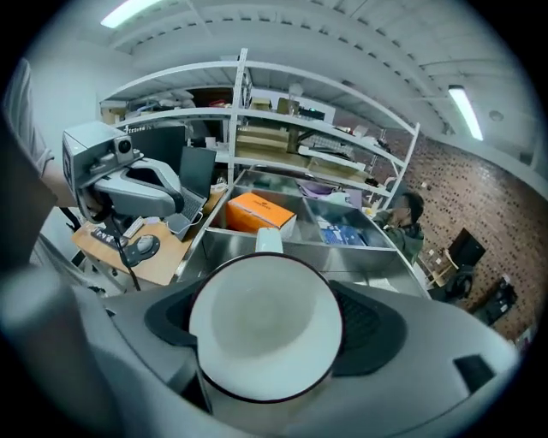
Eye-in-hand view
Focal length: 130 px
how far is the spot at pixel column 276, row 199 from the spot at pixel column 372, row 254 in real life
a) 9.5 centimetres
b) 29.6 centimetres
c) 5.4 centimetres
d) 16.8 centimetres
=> b) 29.6 centimetres
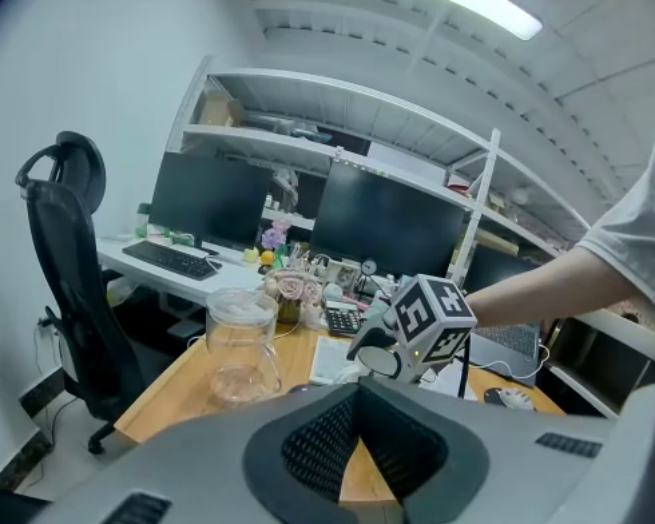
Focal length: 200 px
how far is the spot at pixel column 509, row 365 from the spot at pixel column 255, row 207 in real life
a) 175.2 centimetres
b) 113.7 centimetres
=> b) 113.7 centimetres
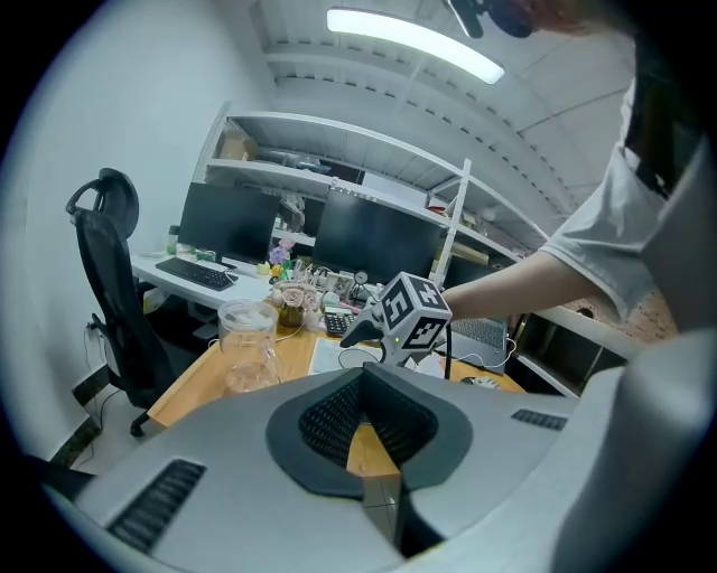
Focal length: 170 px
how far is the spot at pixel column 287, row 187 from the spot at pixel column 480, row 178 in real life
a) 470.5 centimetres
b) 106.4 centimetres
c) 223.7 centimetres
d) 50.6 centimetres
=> c) 223.7 centimetres
